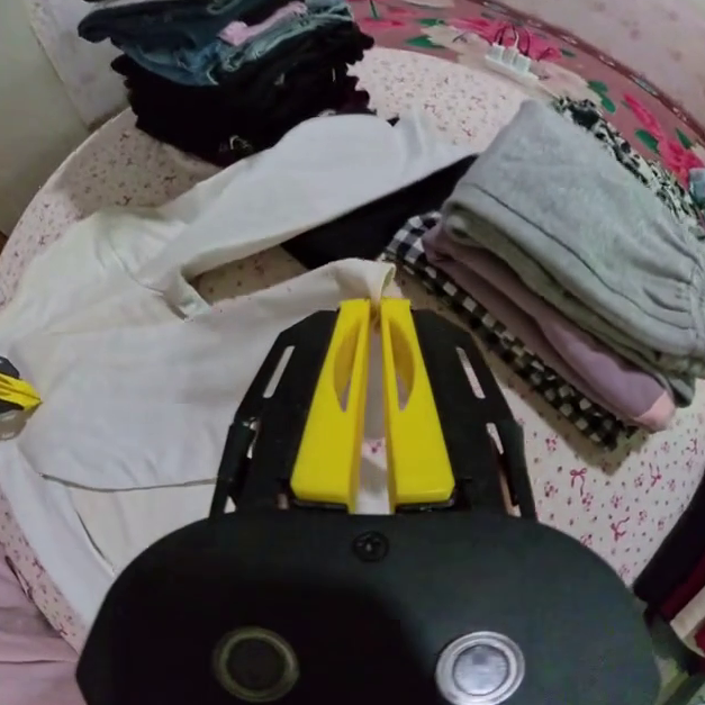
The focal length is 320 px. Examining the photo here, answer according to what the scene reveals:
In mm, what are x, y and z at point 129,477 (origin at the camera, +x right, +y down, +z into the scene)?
(-277, 166, 328)

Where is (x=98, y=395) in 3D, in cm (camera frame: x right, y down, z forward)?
(-35.4, 7.3, 36.0)

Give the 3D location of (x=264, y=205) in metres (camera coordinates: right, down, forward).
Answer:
(-0.112, -0.182, 0.359)

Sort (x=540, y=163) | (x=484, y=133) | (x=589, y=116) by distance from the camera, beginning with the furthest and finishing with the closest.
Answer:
1. (x=589, y=116)
2. (x=484, y=133)
3. (x=540, y=163)

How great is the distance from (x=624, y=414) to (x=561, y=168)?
30.2cm

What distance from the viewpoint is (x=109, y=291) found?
40.8cm

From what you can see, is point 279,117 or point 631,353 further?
point 279,117

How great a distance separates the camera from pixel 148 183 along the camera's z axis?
47.1cm

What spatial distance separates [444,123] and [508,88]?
331 millimetres

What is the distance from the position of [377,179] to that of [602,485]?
52.1 centimetres

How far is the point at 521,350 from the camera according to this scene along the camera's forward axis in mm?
354

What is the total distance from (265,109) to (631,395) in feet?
1.96

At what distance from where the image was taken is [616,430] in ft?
1.07

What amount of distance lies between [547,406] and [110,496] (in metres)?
0.57

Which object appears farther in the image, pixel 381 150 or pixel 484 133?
pixel 484 133

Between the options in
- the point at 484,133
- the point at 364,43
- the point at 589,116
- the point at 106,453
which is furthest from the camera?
the point at 589,116

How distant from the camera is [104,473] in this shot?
323mm

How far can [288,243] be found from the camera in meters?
0.40

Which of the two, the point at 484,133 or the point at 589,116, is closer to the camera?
the point at 484,133

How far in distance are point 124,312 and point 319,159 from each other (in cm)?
36.6

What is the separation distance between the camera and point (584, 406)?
33.3 centimetres

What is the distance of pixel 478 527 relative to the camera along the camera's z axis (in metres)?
0.05

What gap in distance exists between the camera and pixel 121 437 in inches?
13.51
